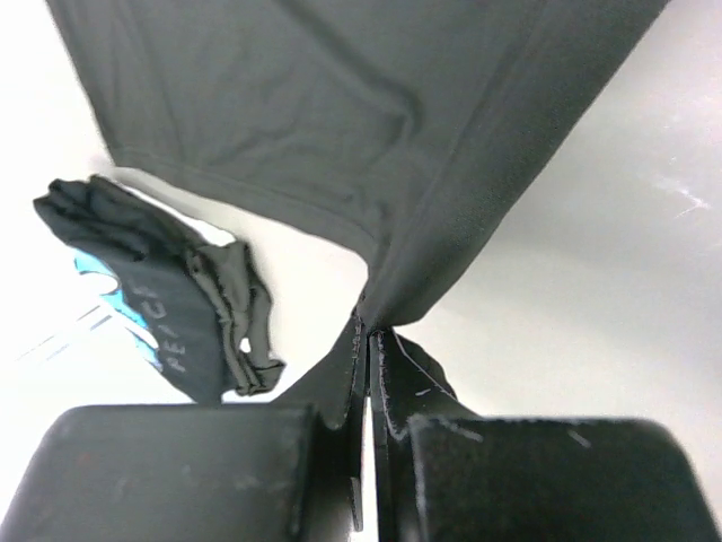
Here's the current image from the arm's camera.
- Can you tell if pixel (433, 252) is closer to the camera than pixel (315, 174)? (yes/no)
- Yes
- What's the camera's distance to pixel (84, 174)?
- I'd say 51.3 cm.
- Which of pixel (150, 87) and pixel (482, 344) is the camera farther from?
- I think pixel (150, 87).
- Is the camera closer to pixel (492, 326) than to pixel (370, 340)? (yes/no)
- No
